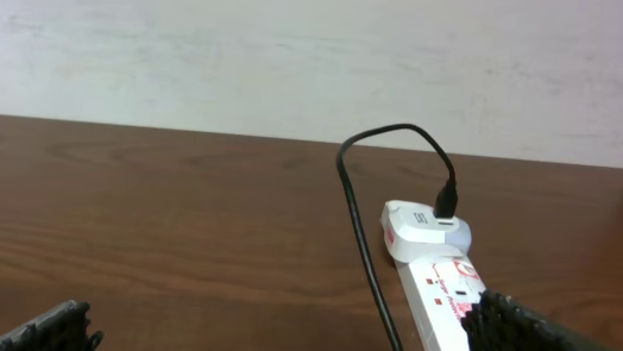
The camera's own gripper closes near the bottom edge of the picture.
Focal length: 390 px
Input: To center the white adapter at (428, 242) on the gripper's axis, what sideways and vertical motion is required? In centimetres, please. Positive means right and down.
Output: (13.5, 10.4)
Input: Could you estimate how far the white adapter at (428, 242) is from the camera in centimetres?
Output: 33.0
